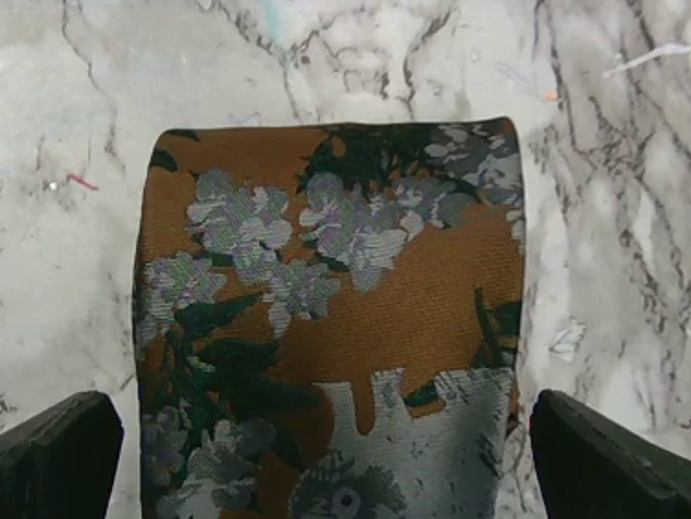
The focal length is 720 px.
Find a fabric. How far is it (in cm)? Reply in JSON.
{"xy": [328, 273], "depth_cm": 12.8}
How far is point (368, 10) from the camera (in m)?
0.189
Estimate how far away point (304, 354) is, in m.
0.129
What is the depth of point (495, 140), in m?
0.141
